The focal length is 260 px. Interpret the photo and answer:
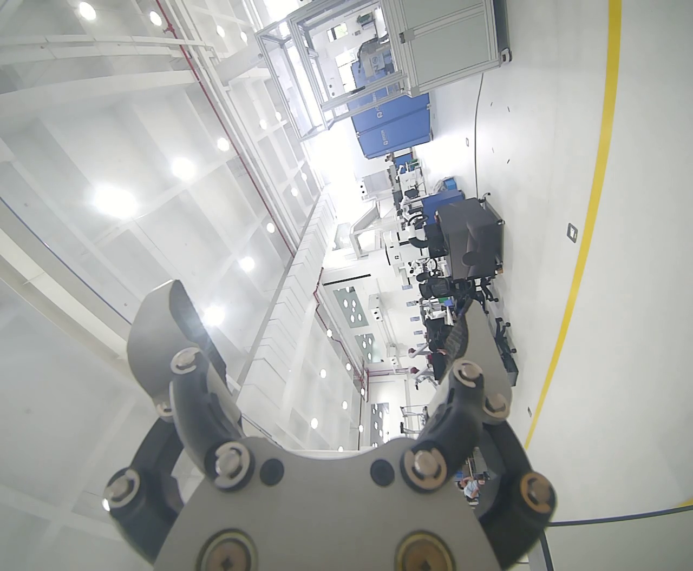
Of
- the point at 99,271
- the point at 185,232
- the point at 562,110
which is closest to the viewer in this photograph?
the point at 562,110

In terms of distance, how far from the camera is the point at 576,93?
114.2cm

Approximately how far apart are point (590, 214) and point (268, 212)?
5.713 metres

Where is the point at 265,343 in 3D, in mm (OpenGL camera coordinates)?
(-1213, -997, -4683)

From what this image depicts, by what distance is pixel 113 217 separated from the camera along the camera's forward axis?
2971 mm

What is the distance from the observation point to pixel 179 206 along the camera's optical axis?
13.357ft

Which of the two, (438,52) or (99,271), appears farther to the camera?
(99,271)

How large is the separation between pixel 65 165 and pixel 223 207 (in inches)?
99.67

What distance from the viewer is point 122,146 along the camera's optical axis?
134.56 inches

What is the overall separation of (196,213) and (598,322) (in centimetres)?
506.8

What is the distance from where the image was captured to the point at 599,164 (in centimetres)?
113.5

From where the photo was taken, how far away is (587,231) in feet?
4.430

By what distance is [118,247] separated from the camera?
306.3cm

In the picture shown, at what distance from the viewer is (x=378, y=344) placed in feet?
25.929

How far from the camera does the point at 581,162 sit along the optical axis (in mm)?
1260

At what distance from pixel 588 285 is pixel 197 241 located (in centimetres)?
478.9

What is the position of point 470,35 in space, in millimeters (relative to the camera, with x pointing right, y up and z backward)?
(921, 1689, -1589)

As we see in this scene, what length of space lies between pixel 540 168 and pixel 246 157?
210.57 inches

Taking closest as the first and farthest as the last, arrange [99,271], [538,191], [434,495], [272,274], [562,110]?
[434,495]
[562,110]
[538,191]
[99,271]
[272,274]

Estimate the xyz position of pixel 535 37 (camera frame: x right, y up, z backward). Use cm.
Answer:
(115.2, 142.7, -130.2)

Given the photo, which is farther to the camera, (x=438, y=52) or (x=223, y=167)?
(x=223, y=167)

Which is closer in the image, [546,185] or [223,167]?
[546,185]

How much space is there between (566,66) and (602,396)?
185.4 cm
